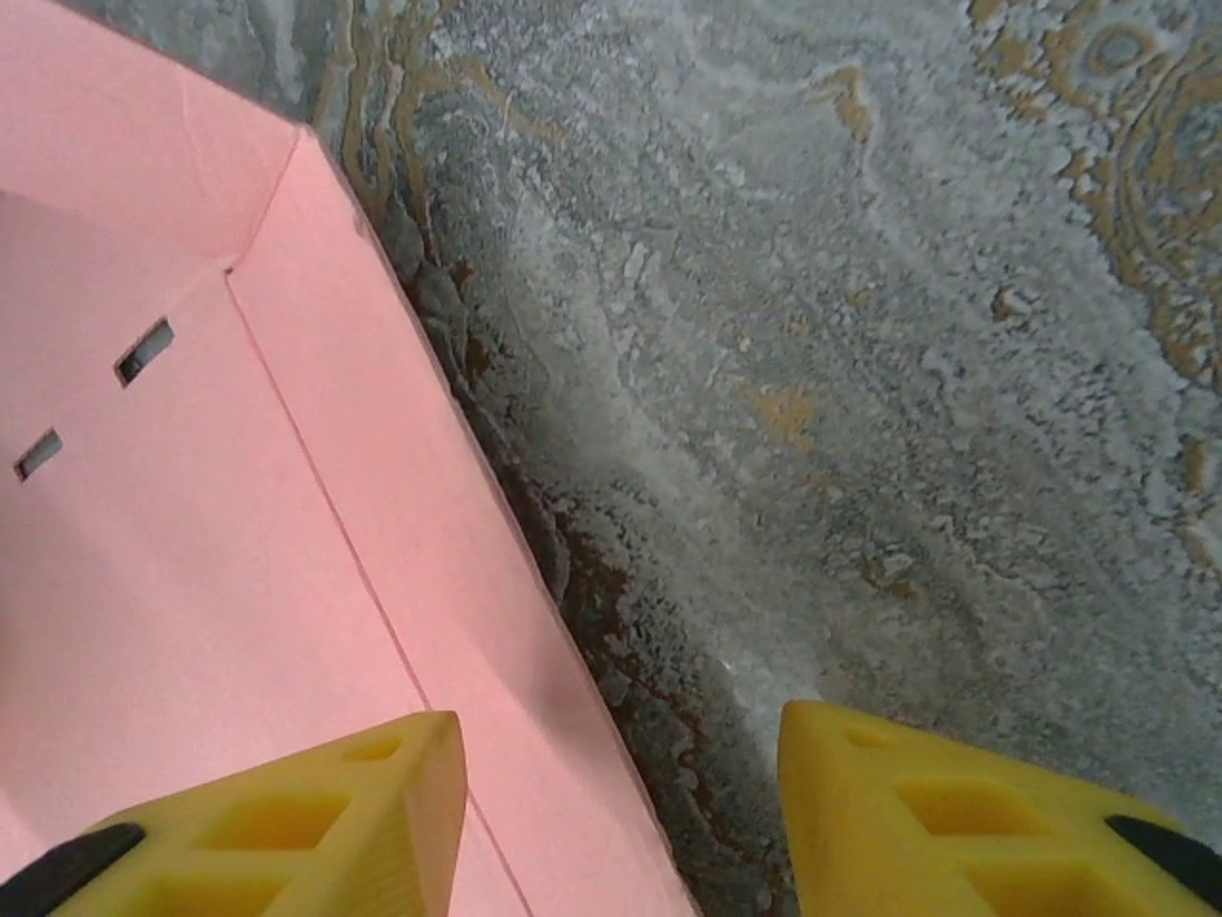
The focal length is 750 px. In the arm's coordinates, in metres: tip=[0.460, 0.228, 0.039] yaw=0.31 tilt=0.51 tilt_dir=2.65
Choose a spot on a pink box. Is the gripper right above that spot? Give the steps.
Pink box: pixel (264, 558)
Spot straight below the gripper: (668, 686)
Gap right in the picture ~ -0.077 m
Gap up in the picture ~ 0.014 m
Picture right, in the arm's axes = (cos(yaw), sin(yaw)) = (cos(0.31), sin(0.31)) = (0.952, 0.305)
Picture up, in the arm's axes = (-sin(yaw), cos(yaw)) = (-0.305, 0.952)
Move = gap right * picture right + gap up * picture up = -0.077 * (0.952, 0.305) + 0.014 * (-0.305, 0.952) = (-0.078, -0.010) m
Target = tip + move = (0.460, 0.228) + (-0.078, -0.010) = (0.382, 0.218) m
Distance to move = sqrt((-0.078)**2 + (-0.010)**2) = 0.079 m
Lined up (within 0.02 m)? 0.079 >= 0.02, so no
